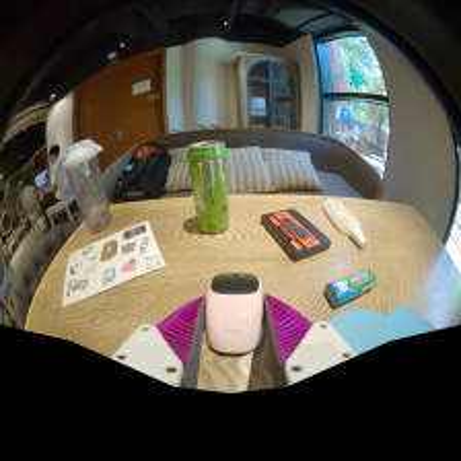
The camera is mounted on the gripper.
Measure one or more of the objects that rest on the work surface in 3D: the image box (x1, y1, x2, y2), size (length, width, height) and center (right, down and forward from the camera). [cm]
- blue green gum pack: [323, 270, 377, 309], [8.9, 2.8, 2.1], [16.2, 7.9, 18.7] cm

